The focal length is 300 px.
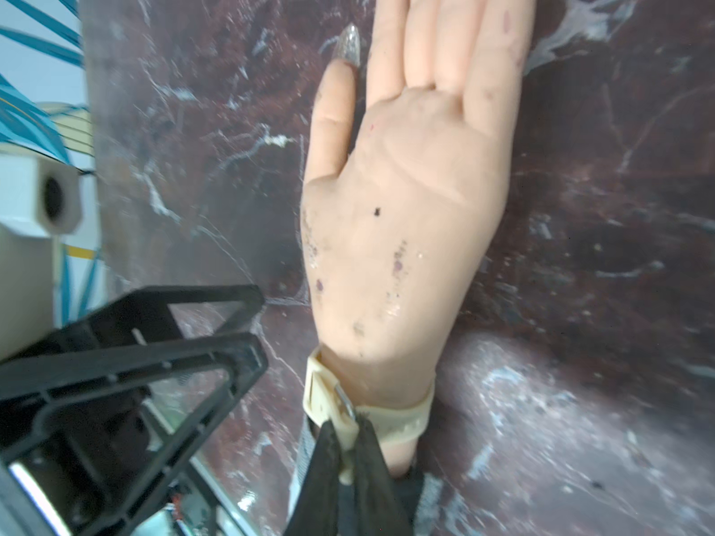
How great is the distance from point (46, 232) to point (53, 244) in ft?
0.075

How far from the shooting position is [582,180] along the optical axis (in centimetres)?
10.3

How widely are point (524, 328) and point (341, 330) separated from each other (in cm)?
7.1

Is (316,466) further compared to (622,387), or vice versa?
(622,387)

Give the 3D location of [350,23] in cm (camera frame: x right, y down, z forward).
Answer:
(-0.4, -11.0, 14.4)

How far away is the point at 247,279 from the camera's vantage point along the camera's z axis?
8.83 inches

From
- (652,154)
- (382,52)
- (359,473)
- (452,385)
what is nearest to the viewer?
(359,473)

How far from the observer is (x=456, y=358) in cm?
13.7

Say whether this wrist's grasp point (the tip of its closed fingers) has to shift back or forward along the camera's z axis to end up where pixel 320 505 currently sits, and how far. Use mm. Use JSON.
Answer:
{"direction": "back", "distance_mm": 32}

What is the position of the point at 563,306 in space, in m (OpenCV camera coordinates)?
(0.073, 0.013, 0.111)

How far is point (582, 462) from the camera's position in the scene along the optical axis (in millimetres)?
115

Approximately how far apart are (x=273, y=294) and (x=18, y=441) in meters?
0.136

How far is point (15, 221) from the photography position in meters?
0.113

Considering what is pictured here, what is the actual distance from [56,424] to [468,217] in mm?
136

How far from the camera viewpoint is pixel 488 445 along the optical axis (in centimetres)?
13.4

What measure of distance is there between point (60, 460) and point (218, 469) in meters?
0.254

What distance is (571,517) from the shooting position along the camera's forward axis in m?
0.119

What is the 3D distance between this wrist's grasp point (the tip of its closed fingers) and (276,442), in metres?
0.166

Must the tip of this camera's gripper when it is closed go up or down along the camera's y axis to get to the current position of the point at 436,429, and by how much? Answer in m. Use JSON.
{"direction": "down", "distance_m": 0.023}

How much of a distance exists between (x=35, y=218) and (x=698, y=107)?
0.226m

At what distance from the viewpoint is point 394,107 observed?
0.106m

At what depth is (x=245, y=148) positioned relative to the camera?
0.676 ft

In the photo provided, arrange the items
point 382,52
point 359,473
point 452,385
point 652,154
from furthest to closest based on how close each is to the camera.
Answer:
point 452,385, point 382,52, point 652,154, point 359,473

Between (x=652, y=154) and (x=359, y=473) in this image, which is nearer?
(x=359, y=473)

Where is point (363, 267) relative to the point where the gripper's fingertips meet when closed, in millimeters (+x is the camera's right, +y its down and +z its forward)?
(6, -49, 9)

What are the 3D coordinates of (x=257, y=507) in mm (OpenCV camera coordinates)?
(-88, 195, 263)
